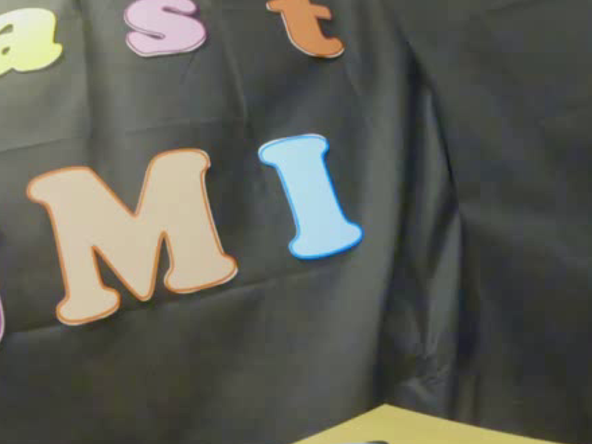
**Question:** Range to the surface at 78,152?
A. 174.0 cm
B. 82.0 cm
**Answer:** B

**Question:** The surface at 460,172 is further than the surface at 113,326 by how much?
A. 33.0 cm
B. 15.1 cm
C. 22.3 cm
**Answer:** A

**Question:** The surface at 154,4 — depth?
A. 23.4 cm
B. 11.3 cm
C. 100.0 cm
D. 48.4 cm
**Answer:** C

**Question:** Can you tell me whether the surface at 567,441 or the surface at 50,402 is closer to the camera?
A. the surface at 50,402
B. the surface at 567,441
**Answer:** A

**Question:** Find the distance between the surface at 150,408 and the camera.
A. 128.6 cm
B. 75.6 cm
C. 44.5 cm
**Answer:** B

